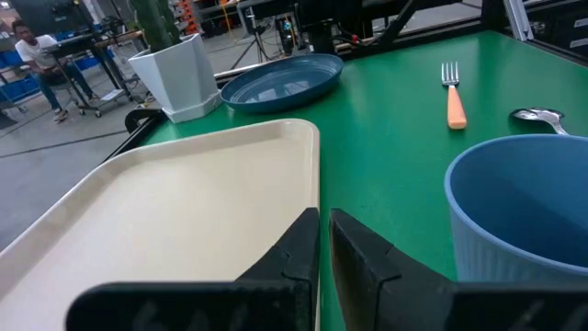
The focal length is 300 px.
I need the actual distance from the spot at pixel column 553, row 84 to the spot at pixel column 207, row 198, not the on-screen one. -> Looks like 449 millimeters.
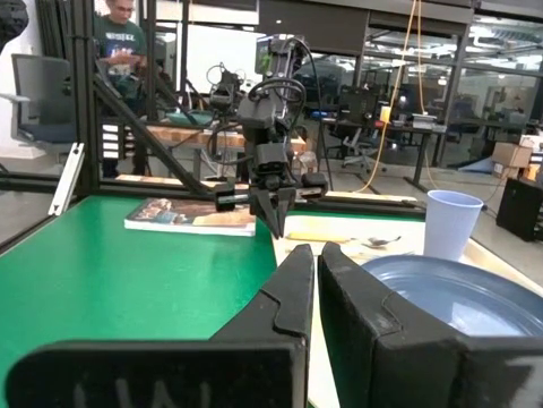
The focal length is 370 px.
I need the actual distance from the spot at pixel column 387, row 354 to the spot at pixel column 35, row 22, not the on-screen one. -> Looks like 4434 millimeters.
